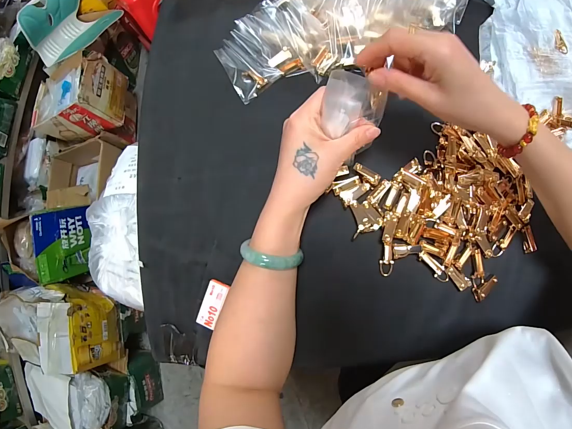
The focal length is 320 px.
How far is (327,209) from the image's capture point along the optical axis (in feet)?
1.100

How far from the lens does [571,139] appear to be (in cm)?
27.9

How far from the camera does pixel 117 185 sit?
1.403 feet

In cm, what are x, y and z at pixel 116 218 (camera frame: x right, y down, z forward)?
(-23.6, 0.1, 39.8)

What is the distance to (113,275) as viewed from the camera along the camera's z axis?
417 mm

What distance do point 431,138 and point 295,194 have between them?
0.589 ft

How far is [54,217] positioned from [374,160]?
35.53 inches

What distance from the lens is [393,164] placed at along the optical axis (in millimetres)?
330

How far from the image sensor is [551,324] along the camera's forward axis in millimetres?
269

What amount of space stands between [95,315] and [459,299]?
3.088ft

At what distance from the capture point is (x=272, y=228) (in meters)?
0.288

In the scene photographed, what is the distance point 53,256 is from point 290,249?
860 mm

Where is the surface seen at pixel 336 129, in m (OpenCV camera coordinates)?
(0.044, -0.076, 0.274)

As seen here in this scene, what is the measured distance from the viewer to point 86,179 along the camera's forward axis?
1.191 meters

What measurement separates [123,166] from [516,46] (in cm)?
58.6

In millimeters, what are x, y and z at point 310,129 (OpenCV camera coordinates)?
(21, -74, 271)

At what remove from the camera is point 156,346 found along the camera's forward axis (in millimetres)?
352

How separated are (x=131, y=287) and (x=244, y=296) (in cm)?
23.7
